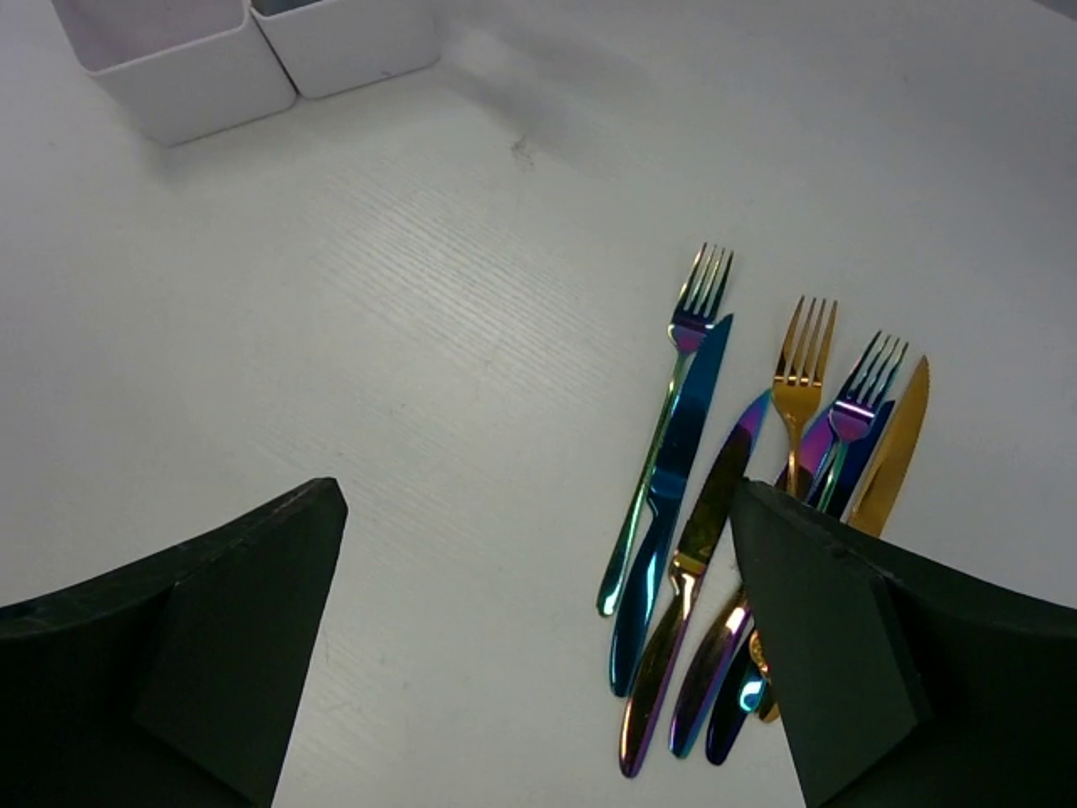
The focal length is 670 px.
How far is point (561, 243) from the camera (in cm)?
39.0
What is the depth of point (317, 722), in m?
0.34
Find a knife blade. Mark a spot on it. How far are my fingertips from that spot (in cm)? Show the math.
Where the fingertips would meet: at (532, 494), depth ~ 14.9 cm
Knife blade: at (700, 534), depth ~ 35.3 cm
Ahead = object depth - fingertip depth = 35.3 - 14.9 = 20.4 cm
Right of the fingertips ~ 8.9 cm
Down from the fingertips ~ 5.0 cm
Total distance = sqrt(ahead**2 + right**2 + down**2) = sqrt(20.4**2 + 8.9**2 + 5.0**2) = 22.8 cm
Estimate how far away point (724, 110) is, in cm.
40.3
